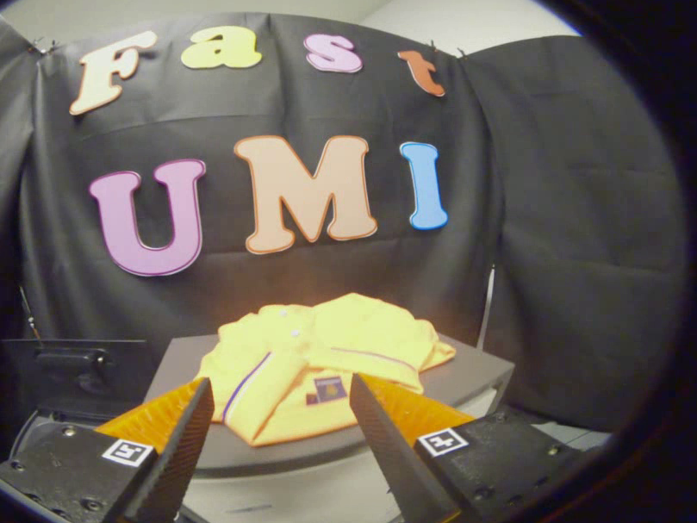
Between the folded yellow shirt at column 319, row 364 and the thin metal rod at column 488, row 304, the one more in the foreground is the folded yellow shirt.
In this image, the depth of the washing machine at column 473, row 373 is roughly 26.5 cm.
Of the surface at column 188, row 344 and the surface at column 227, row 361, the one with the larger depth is the surface at column 188, row 344.
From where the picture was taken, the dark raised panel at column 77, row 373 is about 30.0 cm away.
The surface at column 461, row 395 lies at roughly 23.0 cm from the camera.
